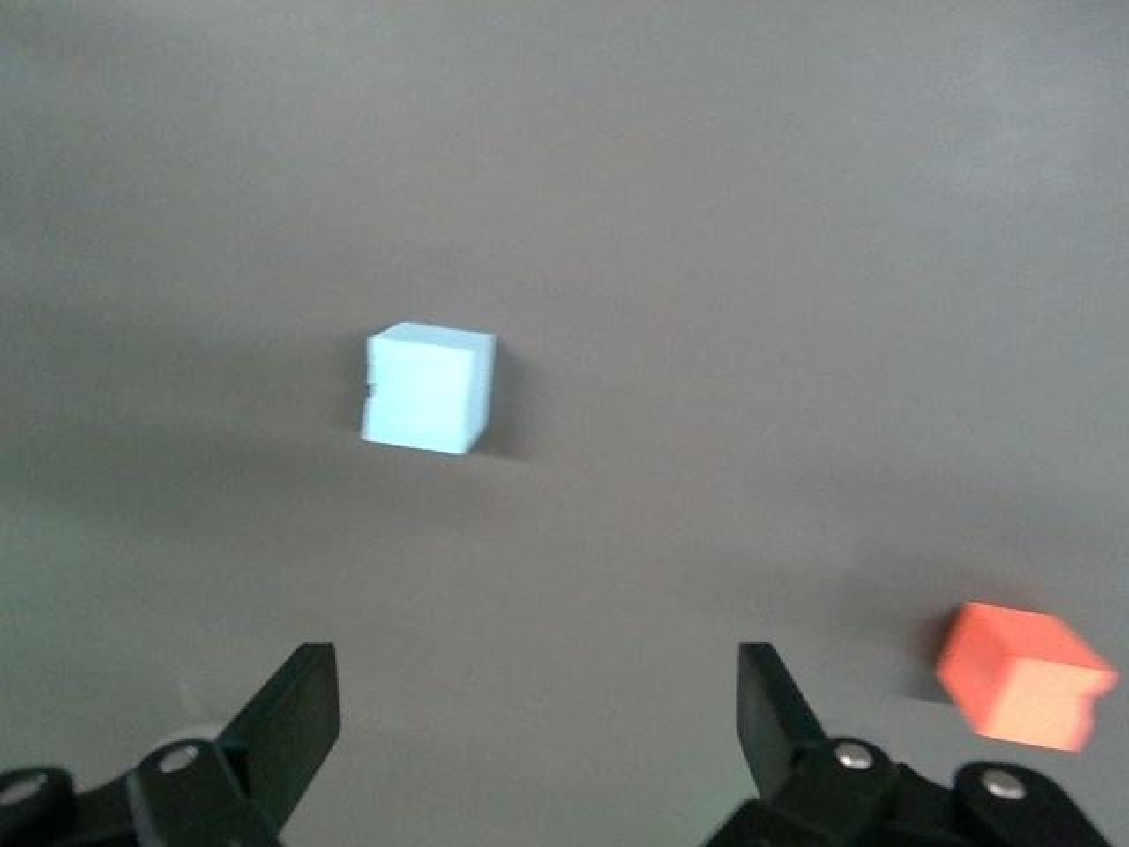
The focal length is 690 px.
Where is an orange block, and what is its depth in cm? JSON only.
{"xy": [1016, 671], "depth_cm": 41.7}
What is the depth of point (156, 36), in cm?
38.6
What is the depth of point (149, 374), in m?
0.449
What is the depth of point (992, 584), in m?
0.466
